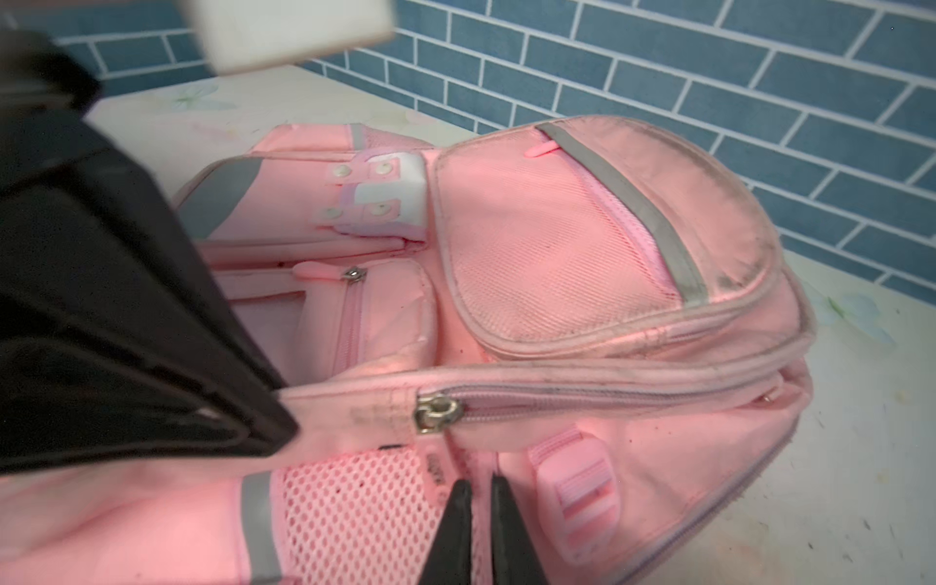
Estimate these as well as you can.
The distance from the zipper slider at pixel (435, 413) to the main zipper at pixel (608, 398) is 56 millimeters.
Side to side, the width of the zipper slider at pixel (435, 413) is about 15 millimeters.
